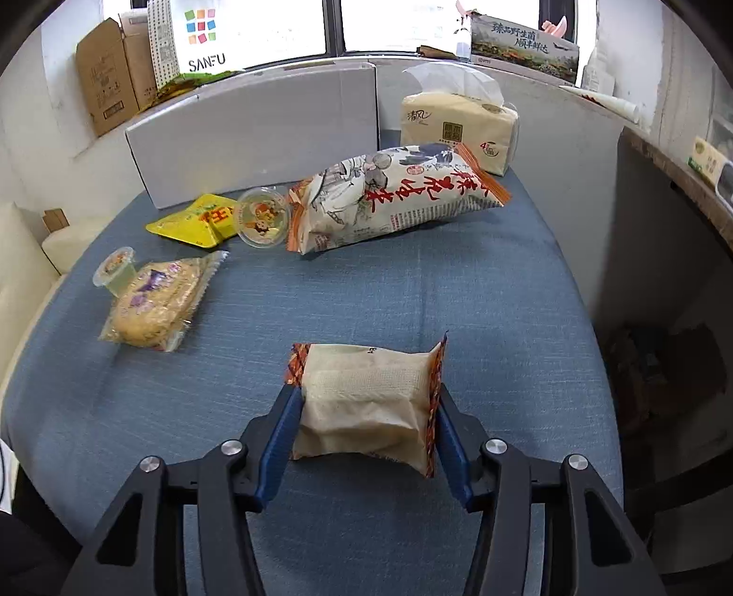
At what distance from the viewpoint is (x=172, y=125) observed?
0.706 ft

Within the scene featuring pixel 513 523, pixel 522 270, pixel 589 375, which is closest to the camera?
pixel 513 523

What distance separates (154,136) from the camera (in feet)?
0.718

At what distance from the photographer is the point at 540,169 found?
0.419 m

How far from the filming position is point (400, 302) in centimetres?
17.2

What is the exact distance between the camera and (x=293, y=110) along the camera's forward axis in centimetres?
23.1

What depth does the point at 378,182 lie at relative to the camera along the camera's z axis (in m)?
0.187

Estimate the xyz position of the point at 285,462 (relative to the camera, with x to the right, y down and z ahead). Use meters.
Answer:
(-0.027, 0.055, 0.084)

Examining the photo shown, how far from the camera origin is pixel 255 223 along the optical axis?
0.205m

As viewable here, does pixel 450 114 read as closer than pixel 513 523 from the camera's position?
No

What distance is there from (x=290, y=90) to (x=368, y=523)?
32.0 centimetres

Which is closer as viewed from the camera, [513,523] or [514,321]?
[513,523]

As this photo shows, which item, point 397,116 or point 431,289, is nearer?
point 431,289

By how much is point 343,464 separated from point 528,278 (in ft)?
0.557

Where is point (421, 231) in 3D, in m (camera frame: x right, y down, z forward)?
(0.042, -0.052, 0.218)

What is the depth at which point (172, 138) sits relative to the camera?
227 millimetres

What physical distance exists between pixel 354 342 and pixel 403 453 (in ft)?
0.225

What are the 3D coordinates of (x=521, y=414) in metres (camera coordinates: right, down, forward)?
(0.078, 0.057, 0.123)

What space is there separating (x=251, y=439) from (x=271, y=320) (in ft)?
0.320

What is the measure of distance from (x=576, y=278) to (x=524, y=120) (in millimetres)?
418

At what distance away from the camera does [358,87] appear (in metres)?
0.218

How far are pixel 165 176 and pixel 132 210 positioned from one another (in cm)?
12.3

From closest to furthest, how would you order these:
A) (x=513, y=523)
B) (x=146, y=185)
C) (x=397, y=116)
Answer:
1. (x=513, y=523)
2. (x=146, y=185)
3. (x=397, y=116)
